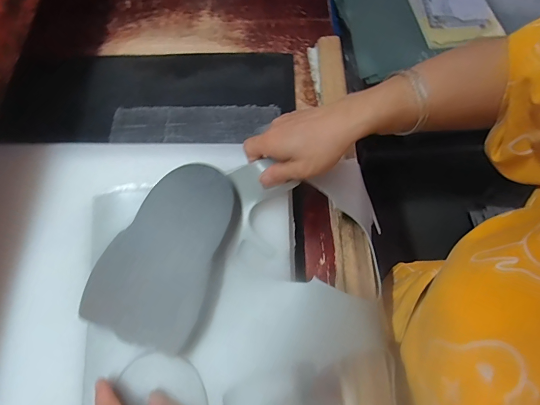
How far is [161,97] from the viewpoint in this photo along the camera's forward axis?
19.88 inches

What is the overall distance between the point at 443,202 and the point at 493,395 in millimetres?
1370

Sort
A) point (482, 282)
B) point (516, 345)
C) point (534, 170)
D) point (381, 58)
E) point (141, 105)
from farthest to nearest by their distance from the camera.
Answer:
point (381, 58), point (141, 105), point (534, 170), point (482, 282), point (516, 345)

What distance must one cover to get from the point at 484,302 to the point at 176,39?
57.7cm

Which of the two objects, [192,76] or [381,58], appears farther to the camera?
[381,58]

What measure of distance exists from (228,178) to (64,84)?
13.76 inches

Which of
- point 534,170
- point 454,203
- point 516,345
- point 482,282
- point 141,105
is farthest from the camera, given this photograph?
point 454,203

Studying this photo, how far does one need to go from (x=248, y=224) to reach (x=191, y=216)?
0.061m

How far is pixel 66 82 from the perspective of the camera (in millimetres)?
524

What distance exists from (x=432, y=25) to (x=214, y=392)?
1.036 m

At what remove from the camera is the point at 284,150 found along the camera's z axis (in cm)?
31.9

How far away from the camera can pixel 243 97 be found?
0.498 meters

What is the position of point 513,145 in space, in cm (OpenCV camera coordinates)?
(22.7, -5.3, 31.4)

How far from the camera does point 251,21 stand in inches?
22.95

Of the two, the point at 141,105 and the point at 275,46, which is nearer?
the point at 141,105

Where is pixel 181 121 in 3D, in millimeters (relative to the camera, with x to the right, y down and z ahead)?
(-126, -115, 481)

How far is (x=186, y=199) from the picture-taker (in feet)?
1.175

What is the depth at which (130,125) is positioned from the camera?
0.479 metres

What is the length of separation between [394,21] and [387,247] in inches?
37.49

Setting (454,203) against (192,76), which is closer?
(192,76)

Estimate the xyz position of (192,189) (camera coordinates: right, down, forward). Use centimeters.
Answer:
(-8.3, -1.4, 36.2)

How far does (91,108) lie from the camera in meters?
0.509

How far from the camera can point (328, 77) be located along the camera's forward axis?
0.510m
